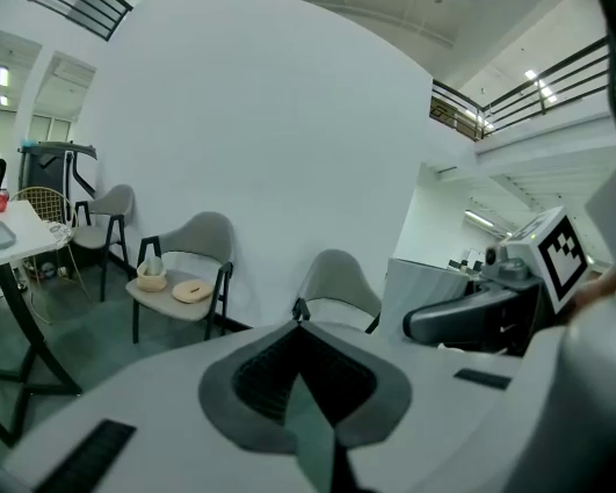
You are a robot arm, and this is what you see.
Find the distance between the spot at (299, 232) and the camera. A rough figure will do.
around 933 mm
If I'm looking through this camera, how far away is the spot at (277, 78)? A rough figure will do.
around 747 mm
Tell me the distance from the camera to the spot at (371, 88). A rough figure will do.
around 730 mm
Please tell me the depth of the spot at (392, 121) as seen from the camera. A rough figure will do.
around 769 mm
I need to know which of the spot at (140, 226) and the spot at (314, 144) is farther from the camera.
the spot at (140, 226)
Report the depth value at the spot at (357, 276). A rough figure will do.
around 915 mm
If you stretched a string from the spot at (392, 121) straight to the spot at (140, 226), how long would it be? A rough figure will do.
around 1830 mm
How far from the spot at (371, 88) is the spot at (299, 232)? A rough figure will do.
around 906 mm
